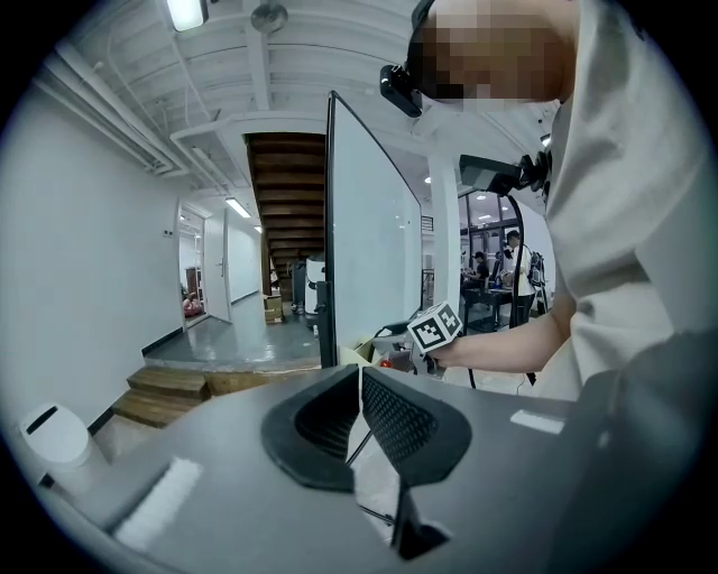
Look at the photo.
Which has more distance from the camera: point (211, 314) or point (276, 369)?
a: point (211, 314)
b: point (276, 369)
a
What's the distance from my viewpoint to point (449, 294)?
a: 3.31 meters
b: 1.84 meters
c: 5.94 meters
b
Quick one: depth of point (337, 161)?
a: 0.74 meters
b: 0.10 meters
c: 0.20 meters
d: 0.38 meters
d
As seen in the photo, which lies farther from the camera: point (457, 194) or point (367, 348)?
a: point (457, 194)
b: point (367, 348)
a
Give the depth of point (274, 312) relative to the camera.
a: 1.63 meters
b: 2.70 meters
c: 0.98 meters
b
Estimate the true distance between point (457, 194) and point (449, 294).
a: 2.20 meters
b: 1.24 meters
b
